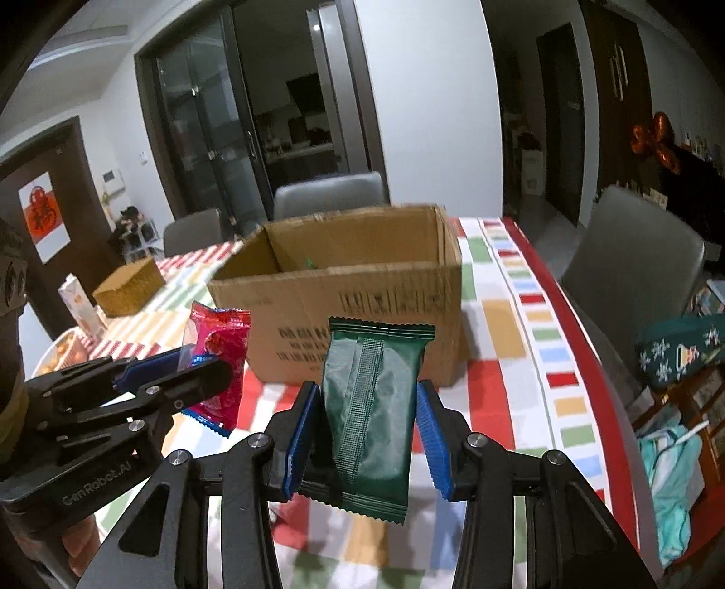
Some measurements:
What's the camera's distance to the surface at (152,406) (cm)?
~7.8 centimeters

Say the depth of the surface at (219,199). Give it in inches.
~64.5 inches

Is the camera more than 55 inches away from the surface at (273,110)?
yes

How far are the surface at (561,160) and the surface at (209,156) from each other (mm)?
~3259 millimeters

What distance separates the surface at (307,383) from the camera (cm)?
~11.2 centimeters

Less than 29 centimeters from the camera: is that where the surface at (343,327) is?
yes

